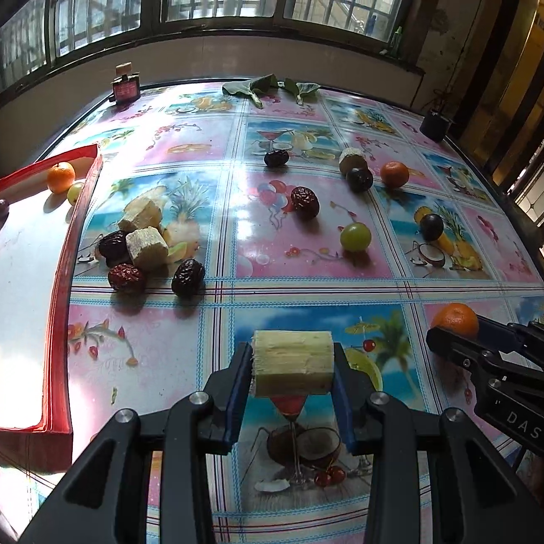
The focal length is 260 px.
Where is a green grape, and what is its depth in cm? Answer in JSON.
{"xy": [355, 237], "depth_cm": 19.2}
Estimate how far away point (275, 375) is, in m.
0.099
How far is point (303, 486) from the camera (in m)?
0.108
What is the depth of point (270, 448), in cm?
12.0
